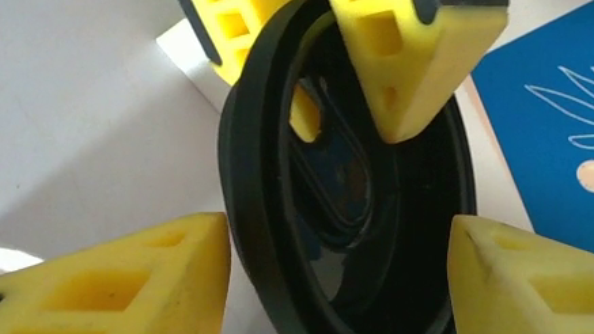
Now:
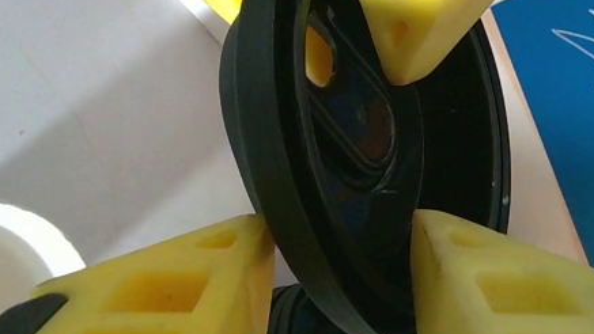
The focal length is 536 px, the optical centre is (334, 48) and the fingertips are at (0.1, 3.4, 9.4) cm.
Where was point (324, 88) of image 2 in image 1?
[309, 144]
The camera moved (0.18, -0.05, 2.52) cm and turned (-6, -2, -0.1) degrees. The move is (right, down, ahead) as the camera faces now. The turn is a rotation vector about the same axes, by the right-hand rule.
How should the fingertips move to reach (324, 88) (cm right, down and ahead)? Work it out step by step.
In image 1: (309, 144)
Lens distortion: small
Without the rotation = (309, 144) rotated by (6, 2, 0.1) degrees = (328, 87)
Shift in x = 328 - 324 = 4 px, too small to triangulate
Depth by eye ≈ 11.5 cm
Right of the camera = (x - centre x) · depth / focal length = (324 - 334) · 11.5 / 536 = -0.2 cm
Down from the camera = (y - centre y) · depth / focal length = (88 - 48) · 11.5 / 536 = 0.9 cm
From the fingertips = (right, down, depth) - fingertips = (-0.2, 0.9, 11.5) - (0.1, 3.4, 9.4) = (-0.3, -2.5, 2.1) cm
If I closed now, would that point be between the fingertips? no
